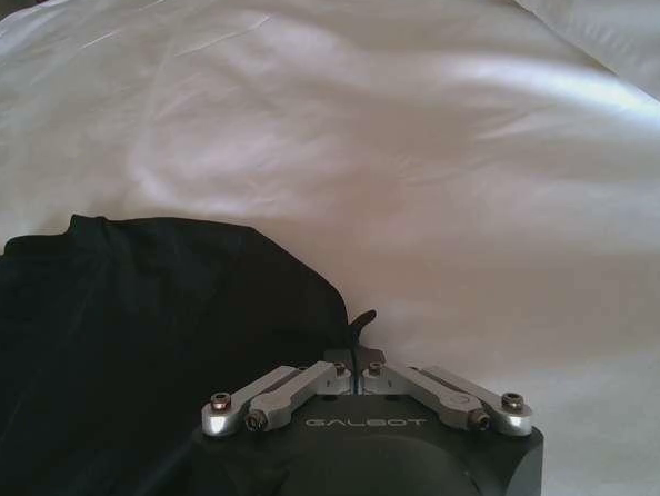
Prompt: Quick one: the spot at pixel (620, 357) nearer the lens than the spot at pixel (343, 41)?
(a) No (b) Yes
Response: (b) Yes

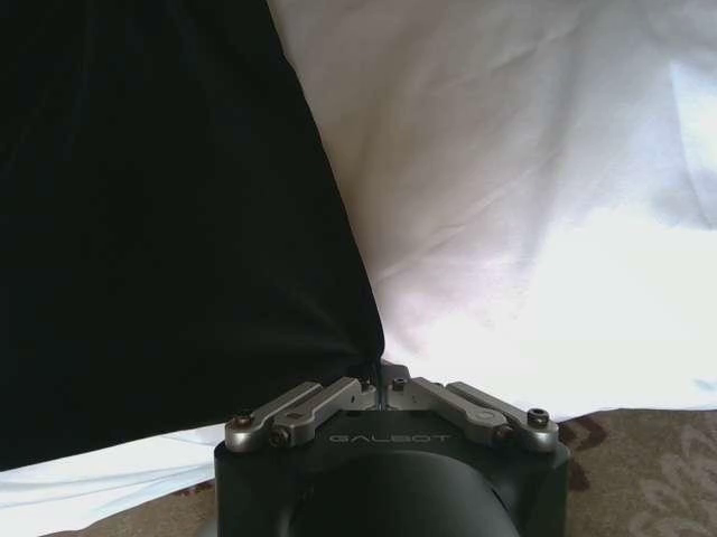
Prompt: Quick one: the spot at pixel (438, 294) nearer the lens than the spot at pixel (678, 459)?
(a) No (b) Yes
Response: (b) Yes

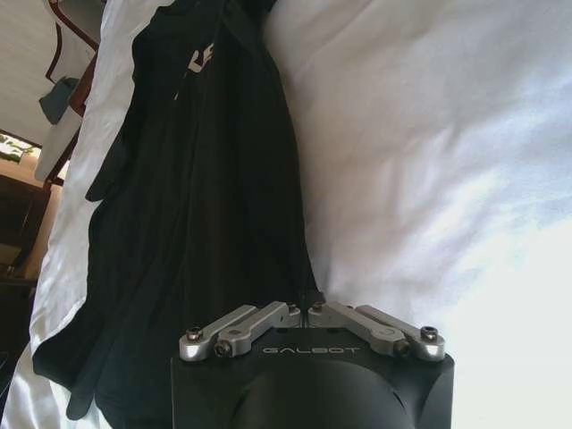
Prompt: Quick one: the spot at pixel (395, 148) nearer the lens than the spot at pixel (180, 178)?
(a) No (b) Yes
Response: (b) Yes

